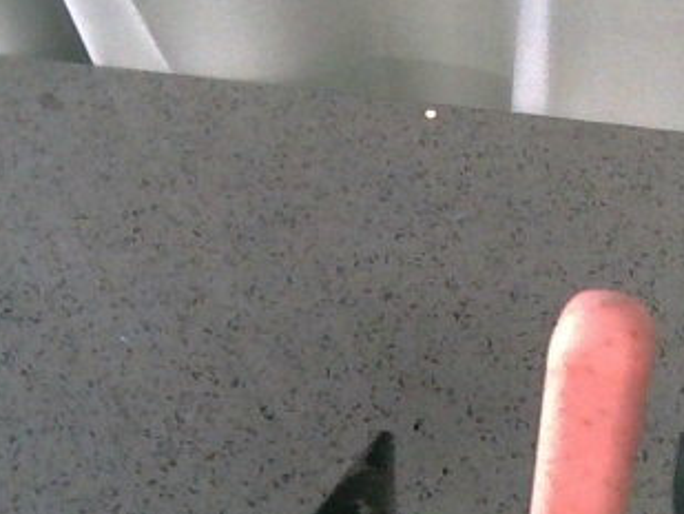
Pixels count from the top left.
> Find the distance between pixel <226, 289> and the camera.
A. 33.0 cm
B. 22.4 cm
A. 33.0 cm
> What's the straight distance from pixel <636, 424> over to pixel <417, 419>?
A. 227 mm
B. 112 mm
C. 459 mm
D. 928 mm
A. 227 mm
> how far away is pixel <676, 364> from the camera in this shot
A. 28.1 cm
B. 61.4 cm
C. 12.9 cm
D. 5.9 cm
A. 28.1 cm
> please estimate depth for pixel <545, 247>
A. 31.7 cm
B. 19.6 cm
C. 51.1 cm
A. 31.7 cm
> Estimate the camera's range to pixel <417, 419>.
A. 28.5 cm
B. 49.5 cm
A. 28.5 cm
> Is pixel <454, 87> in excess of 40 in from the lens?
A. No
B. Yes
A. No
